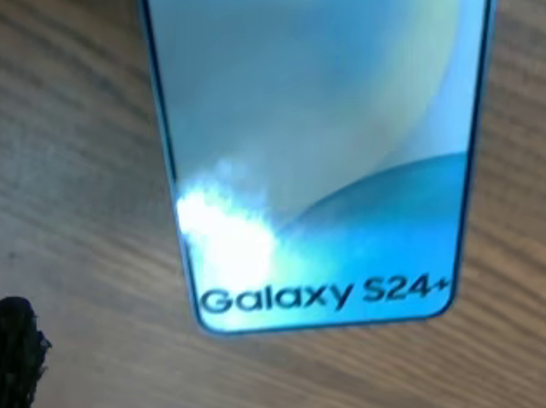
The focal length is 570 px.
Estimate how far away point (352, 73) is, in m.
0.13
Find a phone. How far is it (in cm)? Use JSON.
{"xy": [315, 61], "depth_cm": 12.5}
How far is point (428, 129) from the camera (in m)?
0.14
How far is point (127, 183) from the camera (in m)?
0.15
